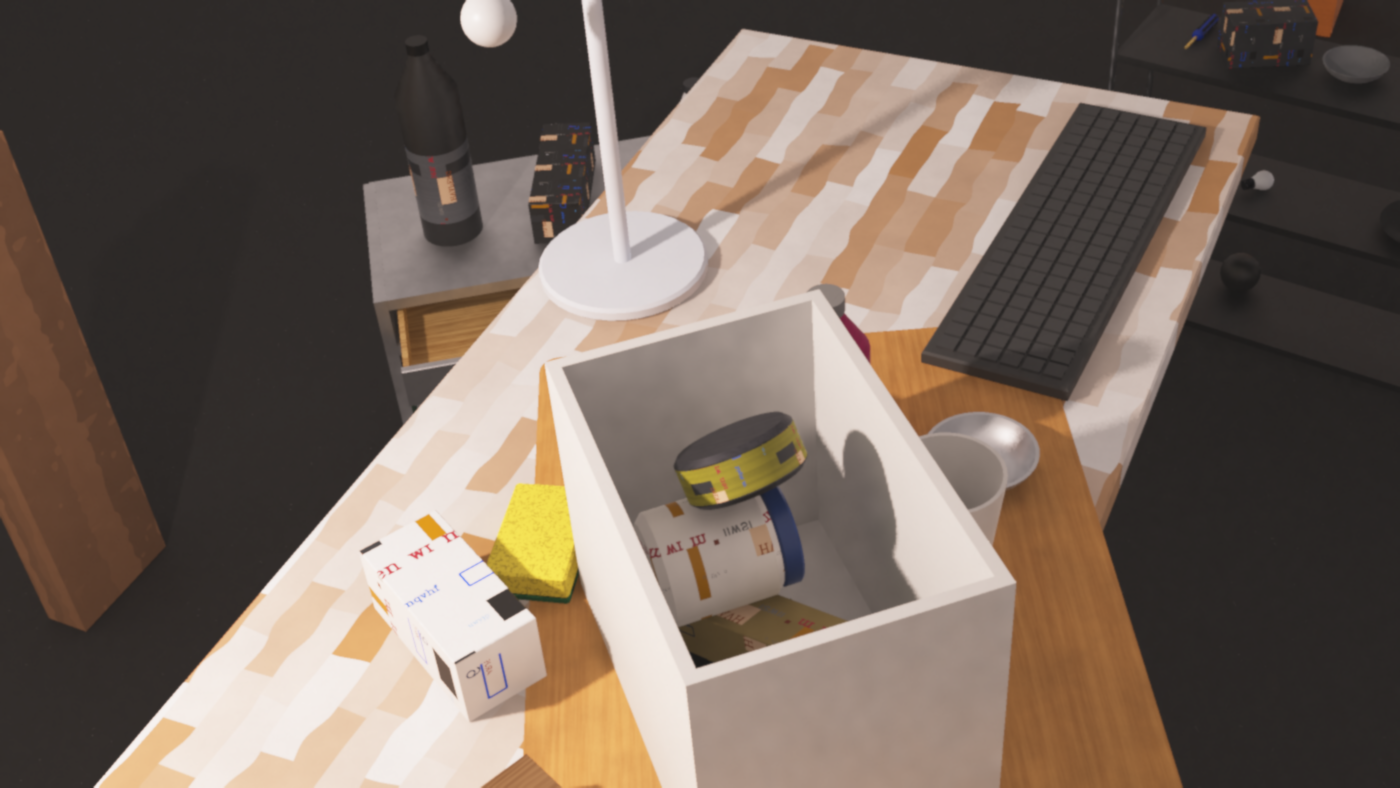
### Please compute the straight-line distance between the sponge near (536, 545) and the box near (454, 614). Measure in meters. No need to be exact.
about 0.1 metres

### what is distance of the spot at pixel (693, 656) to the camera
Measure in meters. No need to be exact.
about 1.2 metres

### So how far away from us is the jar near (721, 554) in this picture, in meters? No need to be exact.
about 1.1 metres

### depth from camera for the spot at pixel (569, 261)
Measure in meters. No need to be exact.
about 1.6 metres

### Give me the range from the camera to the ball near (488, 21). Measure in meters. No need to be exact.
about 1.3 metres

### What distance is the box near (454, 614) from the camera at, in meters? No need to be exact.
about 1.2 metres

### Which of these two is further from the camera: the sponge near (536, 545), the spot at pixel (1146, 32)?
the spot at pixel (1146, 32)

